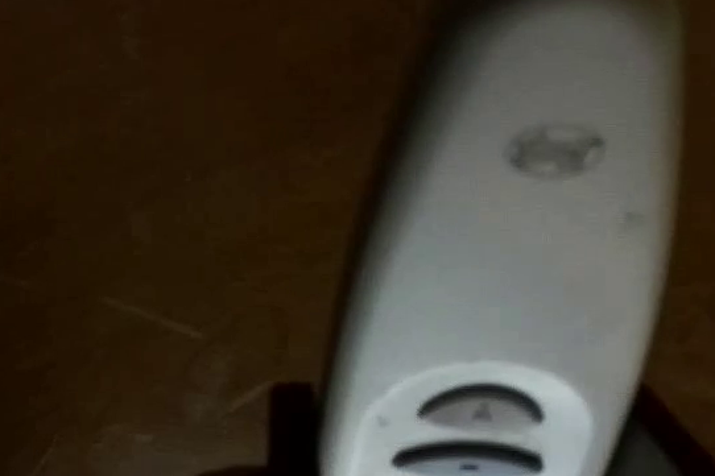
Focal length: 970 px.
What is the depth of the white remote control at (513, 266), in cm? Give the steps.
Real size ≈ 4.1 cm
Edge pixels: (363, 220), (657, 311)
Size in the image = √((657 − 363)² + (311 − 220)²) = 308 px
Depth = focal length × real size ÷ size in the image = 970 × 4.1 ÷ 308 = 12.9 cm
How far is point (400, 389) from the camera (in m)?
0.137
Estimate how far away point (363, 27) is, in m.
0.243
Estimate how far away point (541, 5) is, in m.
0.104
